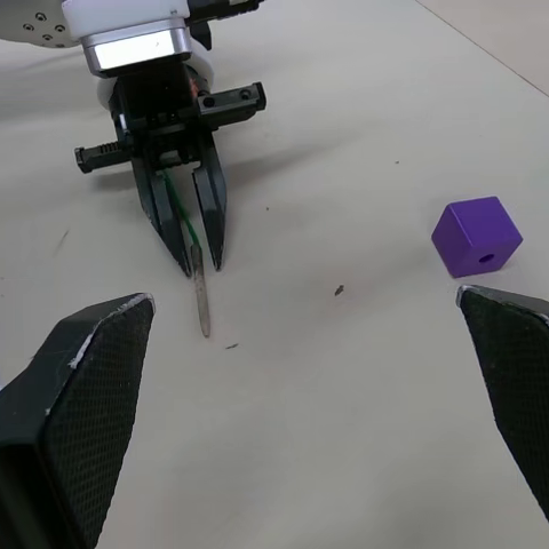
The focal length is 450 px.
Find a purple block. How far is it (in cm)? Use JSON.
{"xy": [475, 236], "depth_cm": 21.5}
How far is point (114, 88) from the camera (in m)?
0.225
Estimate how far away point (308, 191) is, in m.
0.270
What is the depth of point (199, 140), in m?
0.240
